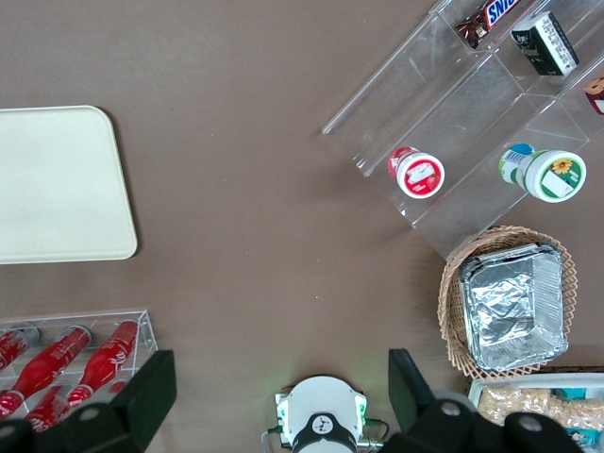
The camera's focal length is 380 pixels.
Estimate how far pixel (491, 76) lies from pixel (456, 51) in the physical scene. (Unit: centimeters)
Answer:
6.6
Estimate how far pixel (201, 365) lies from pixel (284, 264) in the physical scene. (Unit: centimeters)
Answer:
28.3
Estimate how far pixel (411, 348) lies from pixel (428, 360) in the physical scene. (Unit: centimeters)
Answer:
4.7
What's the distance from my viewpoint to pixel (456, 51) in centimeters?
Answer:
56.1
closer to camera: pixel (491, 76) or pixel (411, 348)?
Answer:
pixel (491, 76)
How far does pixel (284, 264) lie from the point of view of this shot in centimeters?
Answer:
67.7
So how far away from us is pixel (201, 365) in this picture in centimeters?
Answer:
75.4
